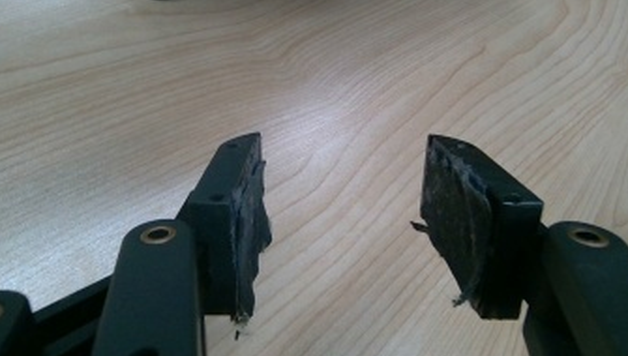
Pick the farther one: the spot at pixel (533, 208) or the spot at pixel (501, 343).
The spot at pixel (501, 343).
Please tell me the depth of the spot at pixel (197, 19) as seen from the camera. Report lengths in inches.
About 7.2 inches.
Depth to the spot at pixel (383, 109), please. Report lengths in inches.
About 8.0 inches.
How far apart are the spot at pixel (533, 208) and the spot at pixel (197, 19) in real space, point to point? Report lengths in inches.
About 6.4 inches.
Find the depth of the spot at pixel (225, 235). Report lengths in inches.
About 2.9 inches.
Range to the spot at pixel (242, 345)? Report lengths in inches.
About 5.4 inches.
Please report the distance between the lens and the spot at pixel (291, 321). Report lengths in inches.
About 5.8 inches.
